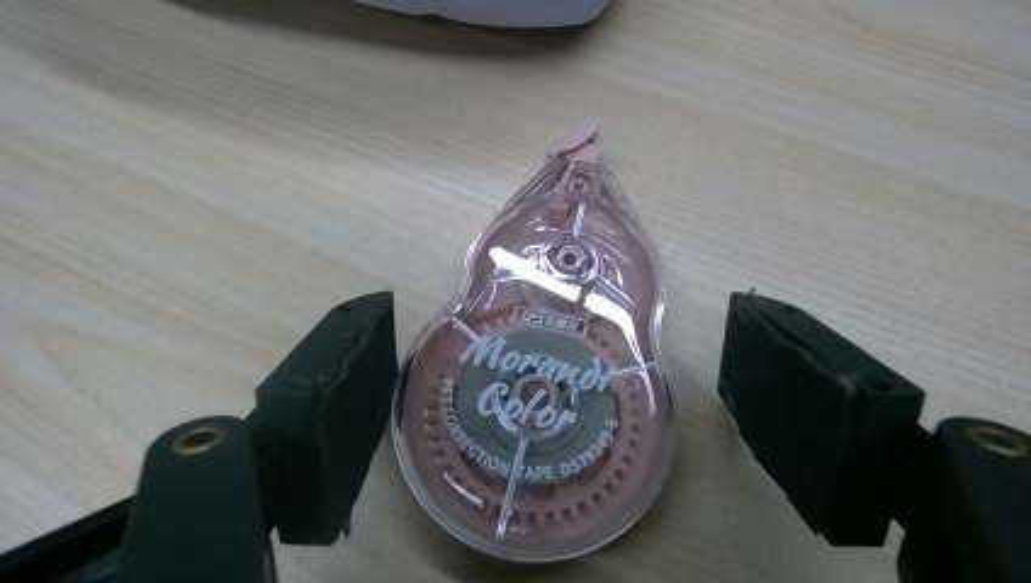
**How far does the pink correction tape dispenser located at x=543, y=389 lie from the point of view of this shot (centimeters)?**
8.2 cm

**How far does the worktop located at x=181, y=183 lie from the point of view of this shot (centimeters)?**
13.5 cm

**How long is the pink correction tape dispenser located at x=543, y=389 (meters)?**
0.063 m

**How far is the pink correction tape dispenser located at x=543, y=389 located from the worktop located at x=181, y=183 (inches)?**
4.5 in

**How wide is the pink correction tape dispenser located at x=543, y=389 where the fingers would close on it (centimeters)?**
4.1 cm

